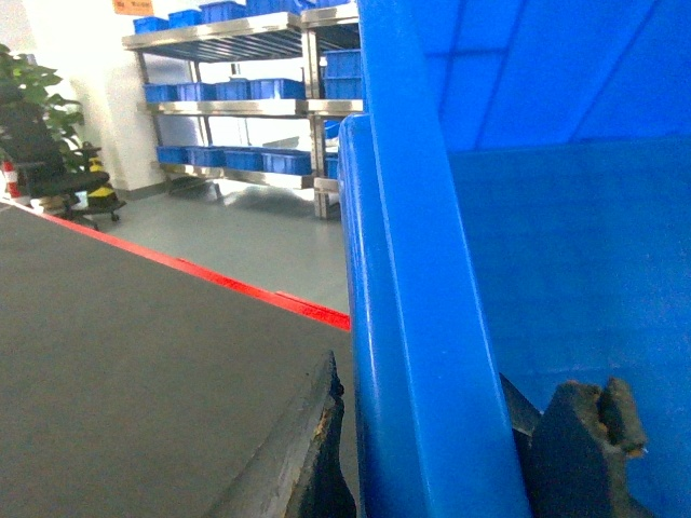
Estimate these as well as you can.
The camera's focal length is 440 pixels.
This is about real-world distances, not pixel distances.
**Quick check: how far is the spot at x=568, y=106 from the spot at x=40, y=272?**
91.1 centimeters

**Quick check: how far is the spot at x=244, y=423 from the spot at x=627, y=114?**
40.0 centimeters

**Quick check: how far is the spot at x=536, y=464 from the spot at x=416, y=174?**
5.6 centimeters

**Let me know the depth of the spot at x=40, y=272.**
80.9 centimeters

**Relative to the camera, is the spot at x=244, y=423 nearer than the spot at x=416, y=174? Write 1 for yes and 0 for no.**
0

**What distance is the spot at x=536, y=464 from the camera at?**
6.2 centimeters

